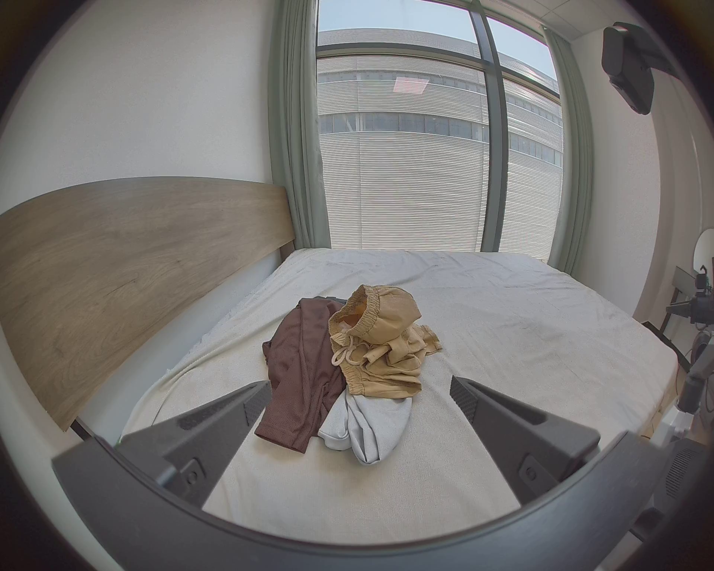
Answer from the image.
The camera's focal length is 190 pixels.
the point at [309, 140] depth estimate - 106.2 centimetres
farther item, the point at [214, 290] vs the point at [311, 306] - the point at [214, 290]
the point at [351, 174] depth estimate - 134.1 centimetres
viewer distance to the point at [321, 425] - 25.6 centimetres
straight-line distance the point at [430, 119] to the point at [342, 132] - 69.3 centimetres
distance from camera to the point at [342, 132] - 121.2 centimetres
